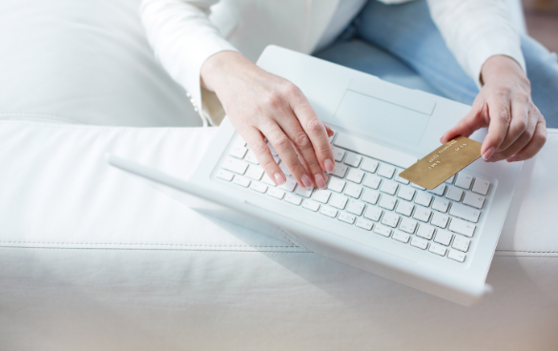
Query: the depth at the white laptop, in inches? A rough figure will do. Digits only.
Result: 19
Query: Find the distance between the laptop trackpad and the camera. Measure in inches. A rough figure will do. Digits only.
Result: 21
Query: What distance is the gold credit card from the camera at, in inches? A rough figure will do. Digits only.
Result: 18
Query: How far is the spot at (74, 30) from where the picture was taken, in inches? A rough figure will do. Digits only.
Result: 25
